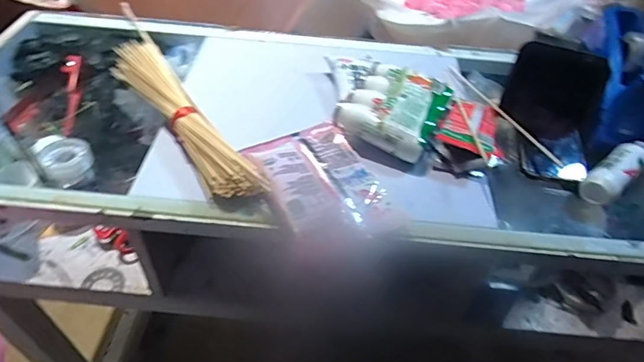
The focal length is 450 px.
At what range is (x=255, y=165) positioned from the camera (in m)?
0.480

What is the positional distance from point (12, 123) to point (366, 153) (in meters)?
0.538

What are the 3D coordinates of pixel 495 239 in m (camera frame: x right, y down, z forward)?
(0.181, 0.061, 0.472)

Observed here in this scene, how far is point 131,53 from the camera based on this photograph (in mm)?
594

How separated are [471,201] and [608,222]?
14.8 cm

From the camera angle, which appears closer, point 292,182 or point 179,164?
point 292,182

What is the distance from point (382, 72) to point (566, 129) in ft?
0.805

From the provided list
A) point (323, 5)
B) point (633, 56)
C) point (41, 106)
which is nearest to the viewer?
point (633, 56)

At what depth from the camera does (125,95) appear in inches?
24.91

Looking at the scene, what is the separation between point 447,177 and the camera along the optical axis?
0.528 meters

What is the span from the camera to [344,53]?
27.56 inches

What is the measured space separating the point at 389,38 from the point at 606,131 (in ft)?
1.783

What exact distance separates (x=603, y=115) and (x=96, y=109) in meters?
0.660

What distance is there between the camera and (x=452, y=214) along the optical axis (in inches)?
19.32

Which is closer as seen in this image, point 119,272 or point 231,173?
point 231,173

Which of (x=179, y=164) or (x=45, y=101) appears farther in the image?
(x=45, y=101)

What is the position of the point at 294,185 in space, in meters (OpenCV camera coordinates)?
(-0.029, 0.004, 0.466)

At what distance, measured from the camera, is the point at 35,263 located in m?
0.605

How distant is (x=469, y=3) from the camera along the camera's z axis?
92.5 cm

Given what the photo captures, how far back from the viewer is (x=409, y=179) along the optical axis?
525 millimetres

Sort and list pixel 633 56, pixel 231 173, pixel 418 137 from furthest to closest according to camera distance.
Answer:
pixel 633 56 > pixel 418 137 > pixel 231 173

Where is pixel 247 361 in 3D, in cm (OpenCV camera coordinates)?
(-20.1, 49.0, 122.3)

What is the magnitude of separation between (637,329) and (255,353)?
93.1 cm
